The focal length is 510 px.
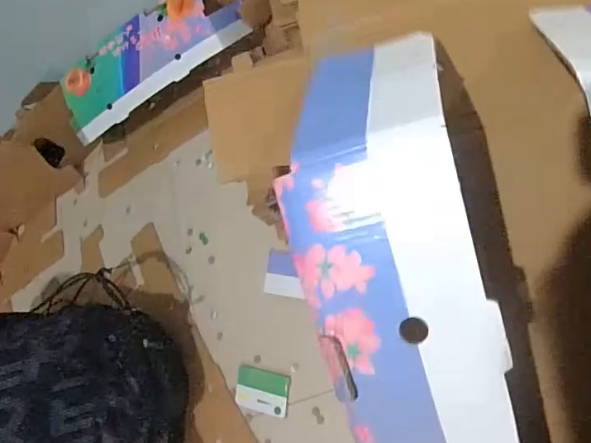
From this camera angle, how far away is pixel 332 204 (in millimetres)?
252

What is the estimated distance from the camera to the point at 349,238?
0.823ft

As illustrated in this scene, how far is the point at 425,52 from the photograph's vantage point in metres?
0.286

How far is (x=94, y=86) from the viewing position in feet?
3.621

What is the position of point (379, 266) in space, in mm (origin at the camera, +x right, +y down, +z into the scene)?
(41, 22, 247)

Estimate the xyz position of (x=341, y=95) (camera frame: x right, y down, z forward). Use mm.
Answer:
(23, -72, 285)

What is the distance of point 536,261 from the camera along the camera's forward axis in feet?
0.968

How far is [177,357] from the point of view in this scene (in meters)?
1.029

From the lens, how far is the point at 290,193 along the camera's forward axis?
26.0 cm

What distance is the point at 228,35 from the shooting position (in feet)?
3.333

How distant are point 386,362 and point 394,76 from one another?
156mm

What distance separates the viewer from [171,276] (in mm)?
1102

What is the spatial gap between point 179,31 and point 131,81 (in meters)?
0.153

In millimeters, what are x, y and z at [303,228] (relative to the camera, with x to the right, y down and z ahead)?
(4, 3, 258)
